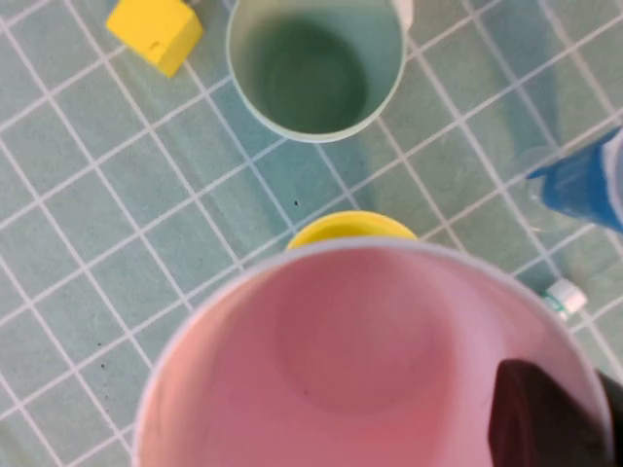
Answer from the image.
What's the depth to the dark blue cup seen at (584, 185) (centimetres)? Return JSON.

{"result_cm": 28.0}

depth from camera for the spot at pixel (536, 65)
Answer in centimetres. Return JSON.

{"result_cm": 38.4}

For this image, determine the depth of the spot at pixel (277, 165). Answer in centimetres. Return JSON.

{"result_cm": 38.4}

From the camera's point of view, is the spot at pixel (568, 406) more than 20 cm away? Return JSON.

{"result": false}

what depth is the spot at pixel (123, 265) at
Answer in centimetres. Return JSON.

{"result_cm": 38.5}

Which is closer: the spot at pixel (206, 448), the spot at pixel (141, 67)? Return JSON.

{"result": "spot at pixel (206, 448)"}

